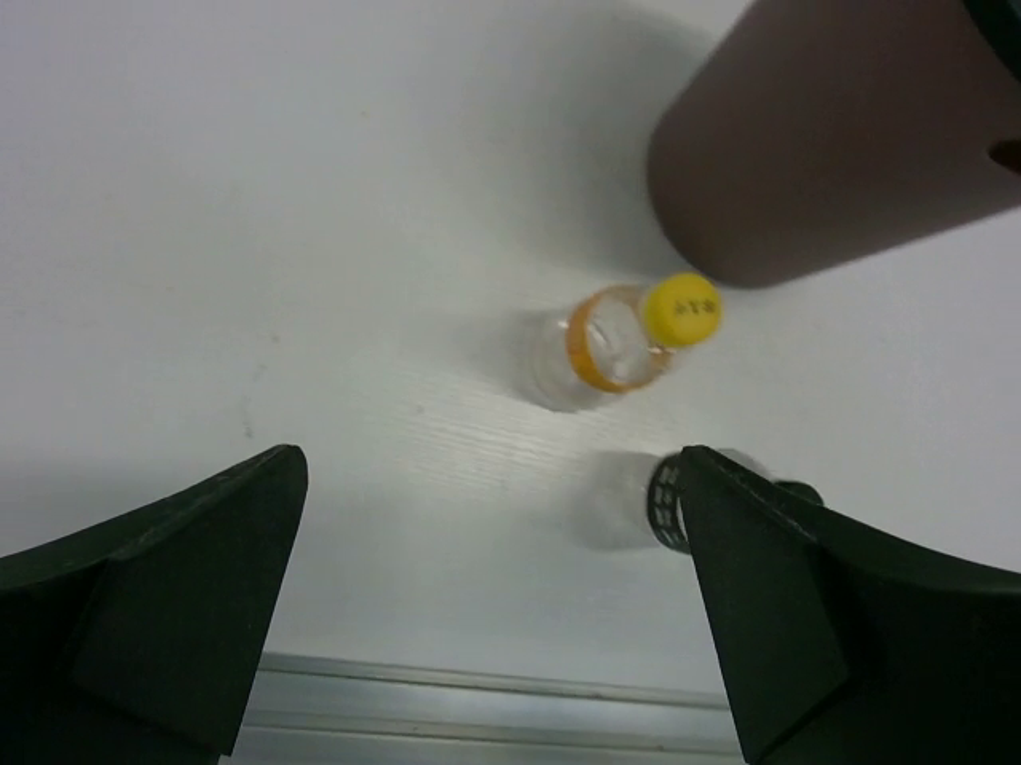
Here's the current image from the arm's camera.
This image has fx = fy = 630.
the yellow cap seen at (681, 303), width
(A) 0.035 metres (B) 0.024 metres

A

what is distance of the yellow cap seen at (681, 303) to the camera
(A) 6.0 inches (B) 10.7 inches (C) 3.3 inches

B

